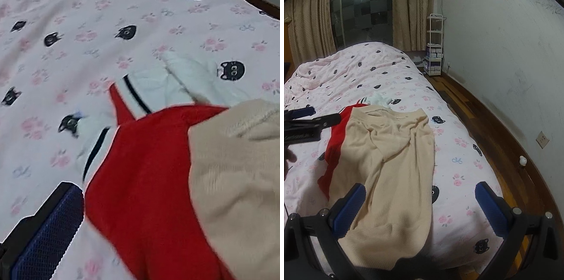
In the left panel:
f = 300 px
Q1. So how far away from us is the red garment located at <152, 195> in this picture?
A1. 207 mm

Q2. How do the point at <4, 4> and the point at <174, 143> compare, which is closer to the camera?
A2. the point at <174, 143>

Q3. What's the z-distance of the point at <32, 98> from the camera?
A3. 349 mm

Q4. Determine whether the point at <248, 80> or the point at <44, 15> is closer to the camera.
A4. the point at <248, 80>

